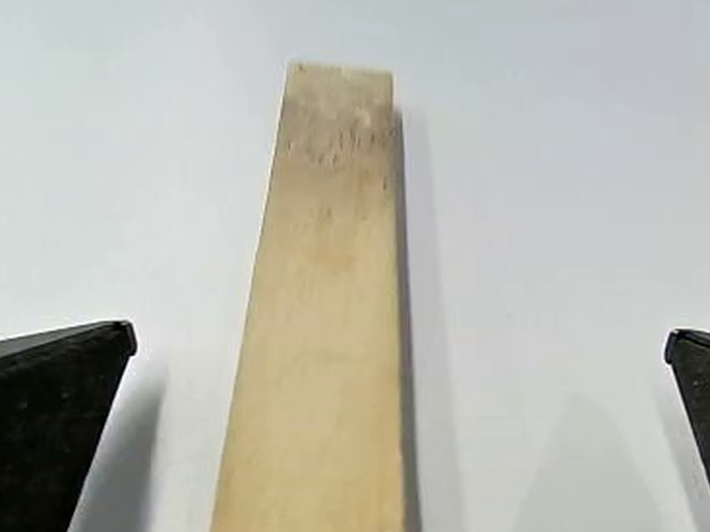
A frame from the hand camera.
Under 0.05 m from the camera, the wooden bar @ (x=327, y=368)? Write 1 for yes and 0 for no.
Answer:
0
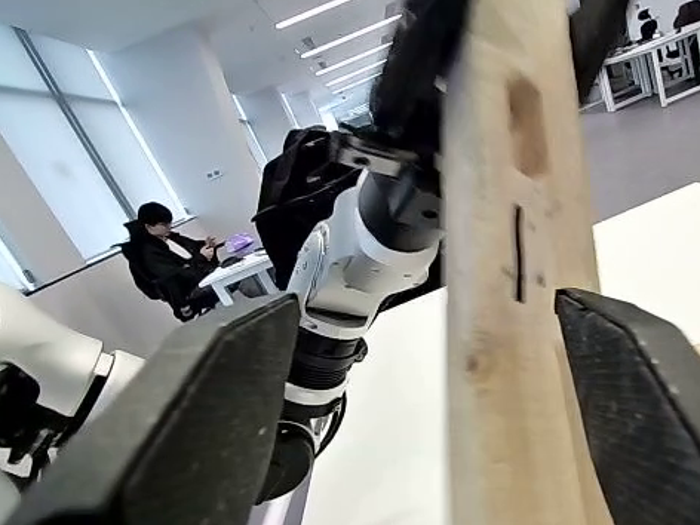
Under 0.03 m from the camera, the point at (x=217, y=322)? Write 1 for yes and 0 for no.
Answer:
0
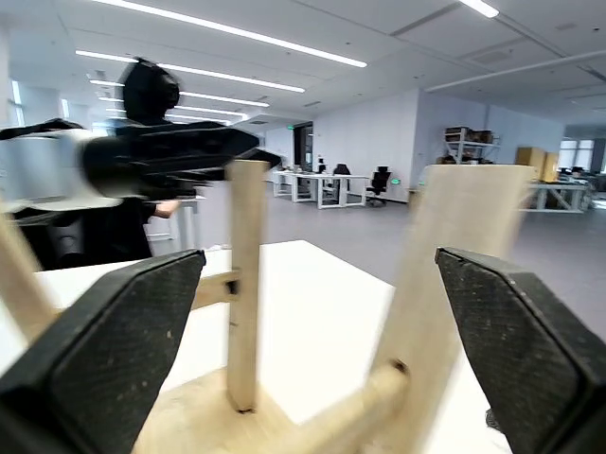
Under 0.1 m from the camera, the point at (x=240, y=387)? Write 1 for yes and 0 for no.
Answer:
0
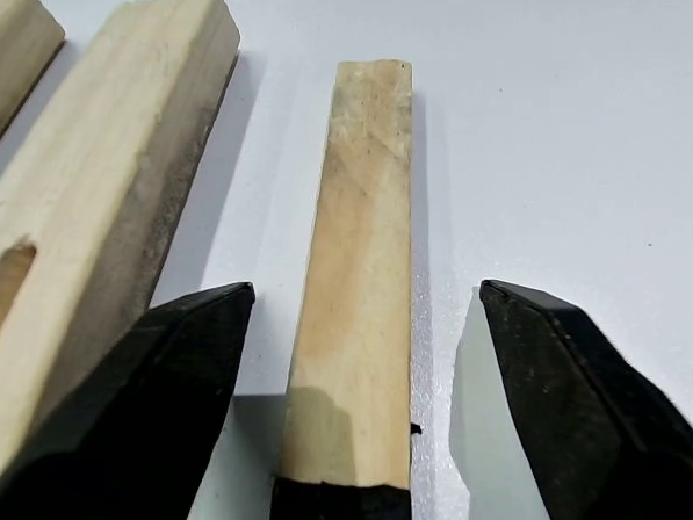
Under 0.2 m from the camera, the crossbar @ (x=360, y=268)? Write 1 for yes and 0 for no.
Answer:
1
